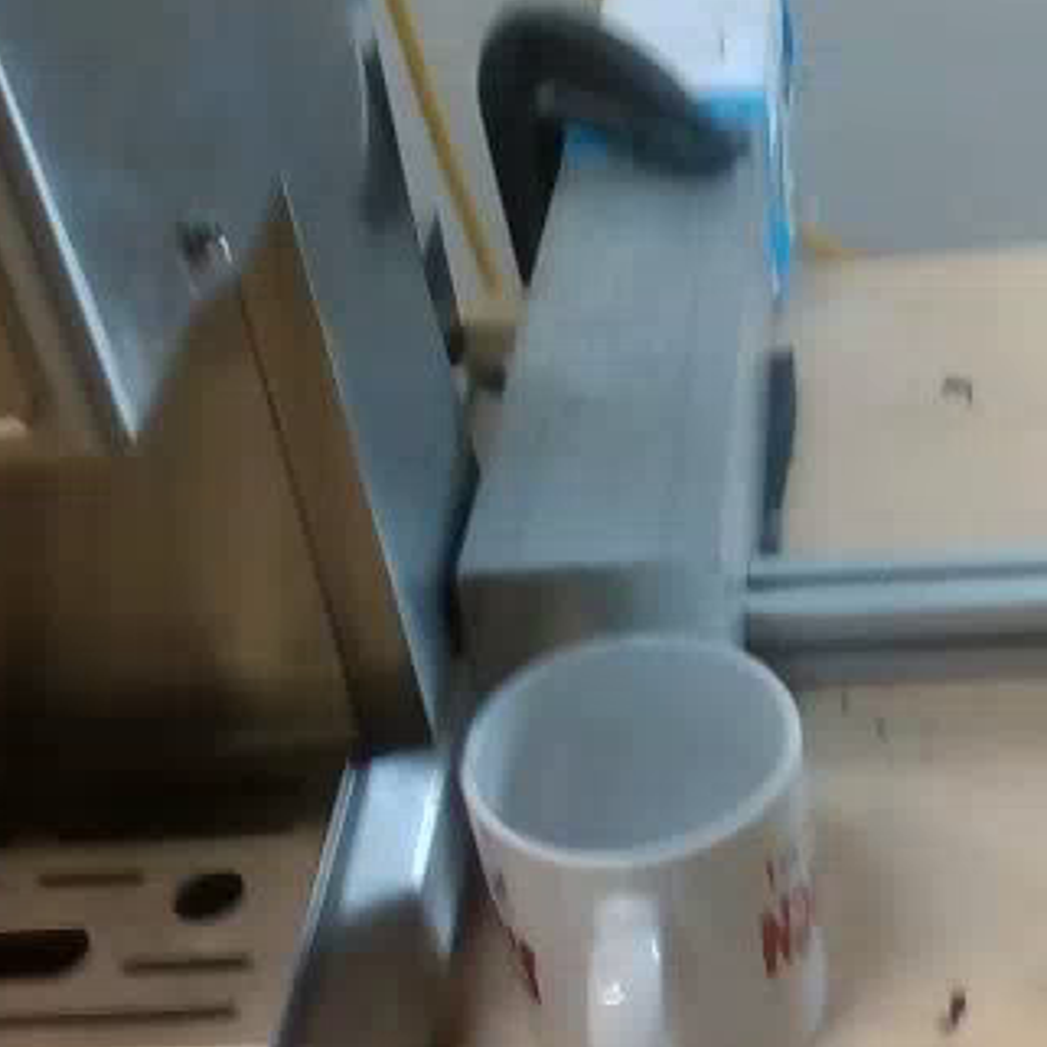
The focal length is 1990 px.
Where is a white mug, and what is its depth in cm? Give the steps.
Location: (631, 774)
Endpoints: (513, 942), (811, 871)
Apparent size = sqrt((811 - 513)^2 + (942 - 871)^2) = 306 px
Physical size: about 7.3 cm
Distance from the camera = focal length * physical size / apparent size = 1990 * 7.3 / 306 = 47.5 cm
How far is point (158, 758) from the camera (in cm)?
55.7
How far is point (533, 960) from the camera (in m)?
0.480
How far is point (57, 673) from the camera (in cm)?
55.3
